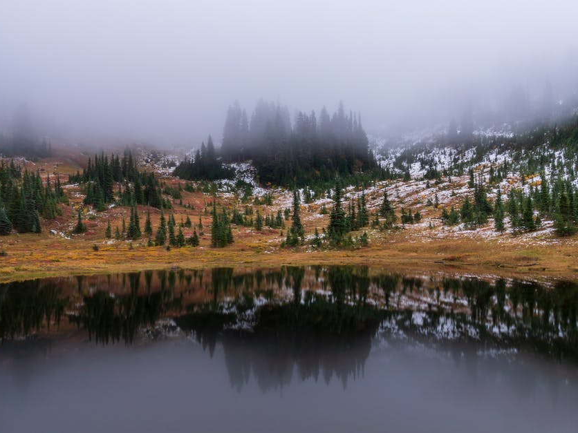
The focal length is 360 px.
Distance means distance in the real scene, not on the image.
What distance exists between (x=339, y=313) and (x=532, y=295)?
1798 centimetres

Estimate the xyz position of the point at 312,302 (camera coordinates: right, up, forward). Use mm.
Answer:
(2080, -7393, 30534)

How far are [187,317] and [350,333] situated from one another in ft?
39.5

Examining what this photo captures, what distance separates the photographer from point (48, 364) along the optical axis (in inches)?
670

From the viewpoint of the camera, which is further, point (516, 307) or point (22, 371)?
point (516, 307)

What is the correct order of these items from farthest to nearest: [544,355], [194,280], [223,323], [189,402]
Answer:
[194,280] → [223,323] → [544,355] → [189,402]

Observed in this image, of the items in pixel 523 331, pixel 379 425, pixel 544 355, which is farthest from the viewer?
pixel 523 331

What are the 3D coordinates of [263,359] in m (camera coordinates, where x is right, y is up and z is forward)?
(-1.14, -6.69, 16.91)

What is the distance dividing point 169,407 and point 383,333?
519 inches

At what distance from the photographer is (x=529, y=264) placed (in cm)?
5195

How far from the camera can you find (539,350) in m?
16.6

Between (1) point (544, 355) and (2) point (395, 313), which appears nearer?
(1) point (544, 355)

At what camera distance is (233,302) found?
3140cm

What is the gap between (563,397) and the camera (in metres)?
11.9

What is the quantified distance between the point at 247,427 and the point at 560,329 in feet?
62.9

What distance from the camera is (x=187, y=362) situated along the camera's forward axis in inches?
674

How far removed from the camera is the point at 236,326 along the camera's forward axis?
907 inches

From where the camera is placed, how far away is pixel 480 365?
600 inches

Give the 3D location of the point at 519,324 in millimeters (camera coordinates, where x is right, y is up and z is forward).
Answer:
(14339, -6761, 21172)

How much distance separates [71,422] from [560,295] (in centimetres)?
3538

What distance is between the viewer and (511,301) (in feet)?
92.1

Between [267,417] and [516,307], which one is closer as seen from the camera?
[267,417]

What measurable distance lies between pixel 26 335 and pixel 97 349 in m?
6.09
